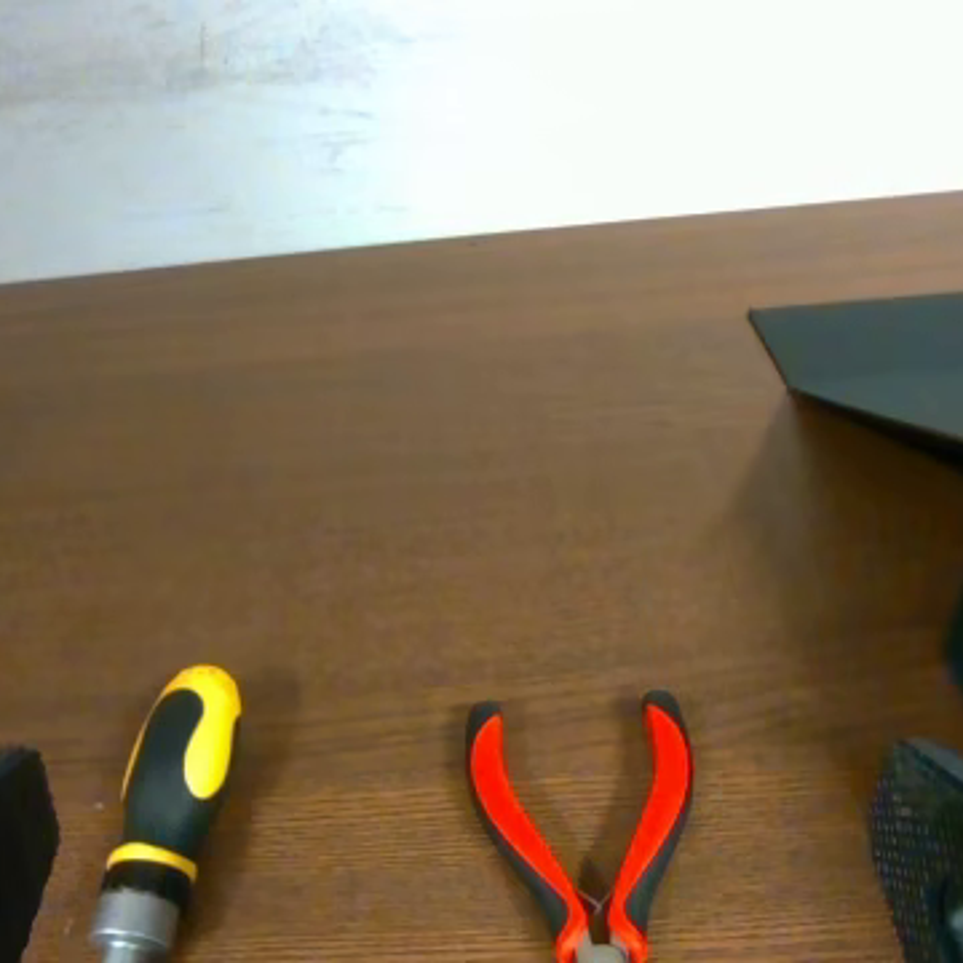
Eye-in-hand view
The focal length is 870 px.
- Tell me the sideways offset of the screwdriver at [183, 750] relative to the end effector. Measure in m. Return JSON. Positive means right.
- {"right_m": -0.08}
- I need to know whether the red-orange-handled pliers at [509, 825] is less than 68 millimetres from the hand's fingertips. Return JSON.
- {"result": false}
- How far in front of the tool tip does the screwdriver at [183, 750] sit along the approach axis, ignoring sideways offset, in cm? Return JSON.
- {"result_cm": 12}
